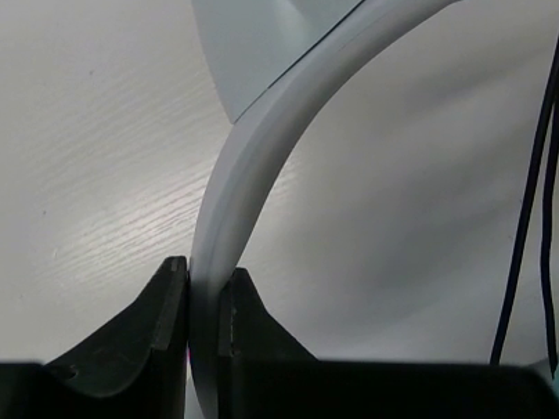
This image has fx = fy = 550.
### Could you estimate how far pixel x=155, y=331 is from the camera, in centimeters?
About 9.4 cm.

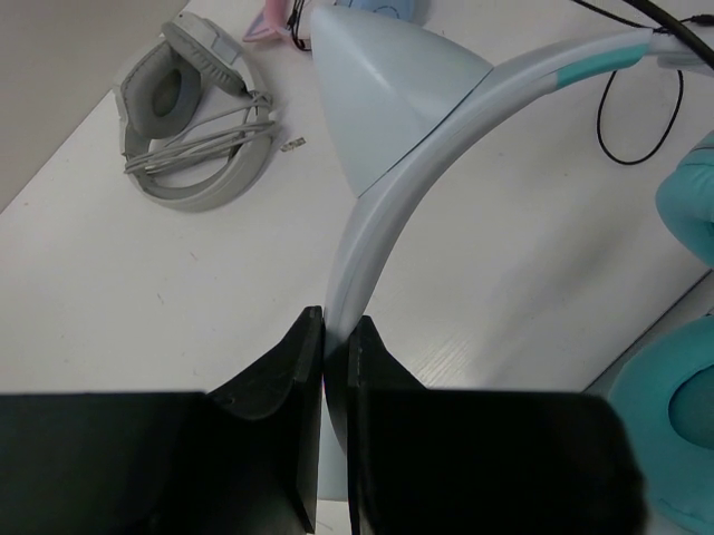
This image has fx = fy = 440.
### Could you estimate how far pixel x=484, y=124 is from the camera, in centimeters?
About 10.4 cm.

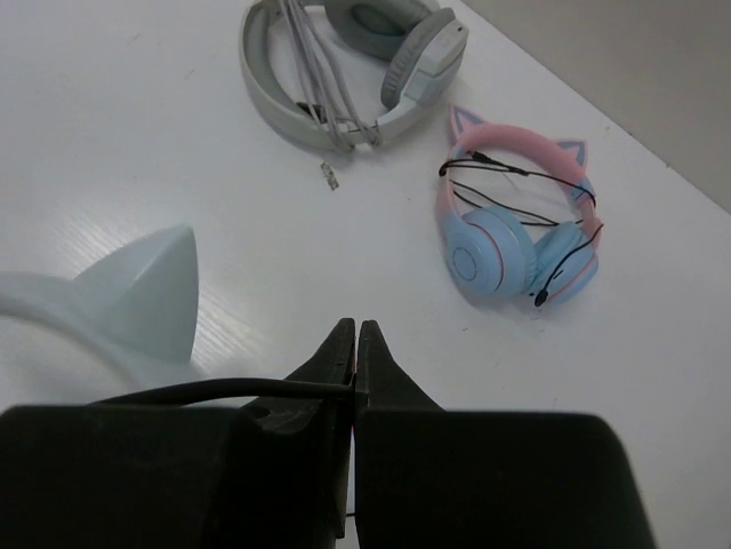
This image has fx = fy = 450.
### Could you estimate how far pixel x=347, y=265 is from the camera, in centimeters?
About 43.4 cm.

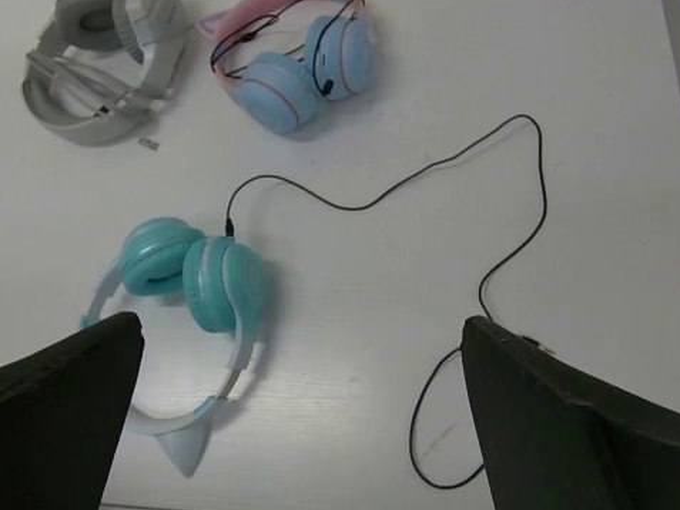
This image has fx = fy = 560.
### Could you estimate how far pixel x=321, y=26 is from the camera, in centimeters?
About 54.3 cm.

